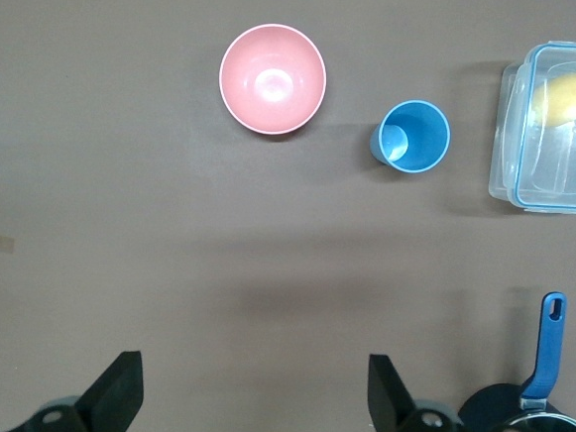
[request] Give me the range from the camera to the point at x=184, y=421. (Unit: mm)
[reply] 593 mm from the camera.
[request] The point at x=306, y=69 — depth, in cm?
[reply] Maybe 50.9 cm.
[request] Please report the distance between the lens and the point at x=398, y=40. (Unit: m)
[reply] It's about 0.537 m away.
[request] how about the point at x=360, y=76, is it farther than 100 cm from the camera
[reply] no
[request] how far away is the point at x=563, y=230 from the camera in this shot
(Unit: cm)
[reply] I'd say 57.2 cm.
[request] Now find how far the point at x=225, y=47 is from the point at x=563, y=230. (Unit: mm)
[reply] Roughly 562 mm.
